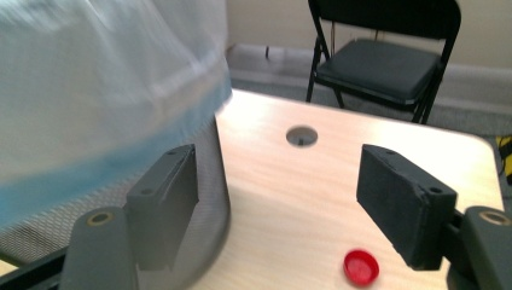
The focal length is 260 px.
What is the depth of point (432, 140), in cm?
38.3
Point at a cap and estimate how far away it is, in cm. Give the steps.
Pixel: (361, 267)
Edge pixels: (343, 268), (378, 268)
Span in pixels = 378 − 343 = 35 px
True span ≈ 3.4 cm
Depth = focal length × true span / span in pixels = 260 × 3.4 / 35 = 25.3 cm
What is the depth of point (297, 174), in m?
0.362
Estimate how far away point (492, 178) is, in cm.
32.6
